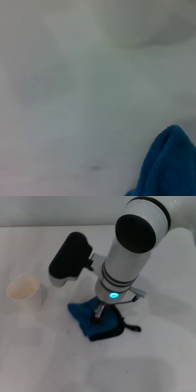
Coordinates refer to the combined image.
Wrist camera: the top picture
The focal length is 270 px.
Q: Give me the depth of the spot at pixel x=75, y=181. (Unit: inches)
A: 8.1
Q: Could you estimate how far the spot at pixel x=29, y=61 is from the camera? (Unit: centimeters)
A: 22.6
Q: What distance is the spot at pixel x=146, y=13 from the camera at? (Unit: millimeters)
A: 215
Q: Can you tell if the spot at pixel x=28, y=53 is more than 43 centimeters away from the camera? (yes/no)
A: no
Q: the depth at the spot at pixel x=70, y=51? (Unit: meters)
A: 0.225
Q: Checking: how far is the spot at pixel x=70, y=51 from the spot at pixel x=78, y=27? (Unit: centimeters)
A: 2.2
